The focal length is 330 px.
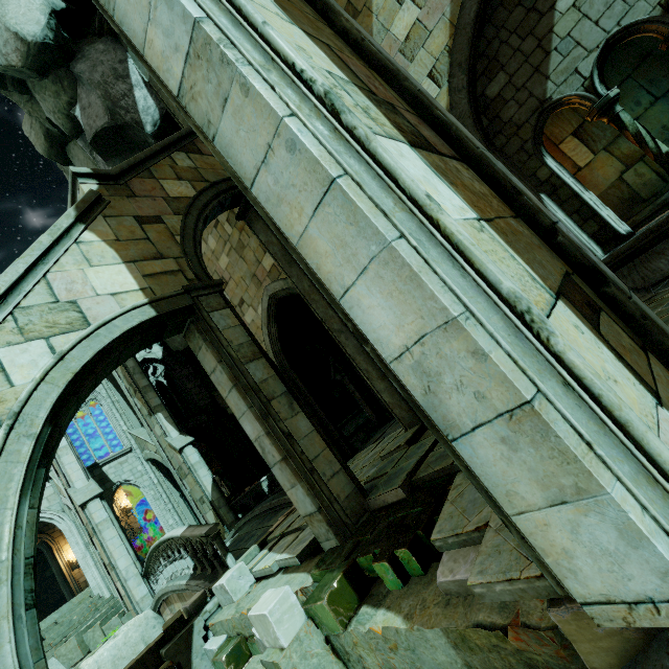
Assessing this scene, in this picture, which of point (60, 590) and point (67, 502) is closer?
point (67, 502)

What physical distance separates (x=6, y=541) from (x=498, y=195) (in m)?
5.45

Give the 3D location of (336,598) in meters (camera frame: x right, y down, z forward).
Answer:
(0.02, 2.86, 3.62)

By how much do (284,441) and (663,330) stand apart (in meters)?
4.60

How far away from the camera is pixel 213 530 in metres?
7.83

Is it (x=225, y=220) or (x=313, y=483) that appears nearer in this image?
(x=313, y=483)

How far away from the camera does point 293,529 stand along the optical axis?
7133 millimetres

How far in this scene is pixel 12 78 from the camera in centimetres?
1089

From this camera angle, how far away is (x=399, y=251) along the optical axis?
148 cm

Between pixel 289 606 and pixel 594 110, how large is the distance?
7.73m

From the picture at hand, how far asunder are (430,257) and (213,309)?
5038 mm

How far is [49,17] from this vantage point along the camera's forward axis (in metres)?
9.64

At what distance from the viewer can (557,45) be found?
197 inches

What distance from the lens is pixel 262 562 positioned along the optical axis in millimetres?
6625

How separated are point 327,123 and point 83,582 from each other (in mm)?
29131

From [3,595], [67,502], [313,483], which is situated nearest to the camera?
[3,595]

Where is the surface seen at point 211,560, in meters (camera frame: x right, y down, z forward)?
(-3.19, 5.87, 8.68)

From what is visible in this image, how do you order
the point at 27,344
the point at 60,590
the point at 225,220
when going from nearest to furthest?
the point at 27,344, the point at 225,220, the point at 60,590

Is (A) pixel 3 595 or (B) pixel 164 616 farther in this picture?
(B) pixel 164 616

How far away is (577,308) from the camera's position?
2088 millimetres

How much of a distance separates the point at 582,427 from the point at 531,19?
671 centimetres

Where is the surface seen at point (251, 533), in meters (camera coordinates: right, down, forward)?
(-2.71, 6.49, 10.91)

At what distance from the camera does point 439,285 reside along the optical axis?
146 centimetres
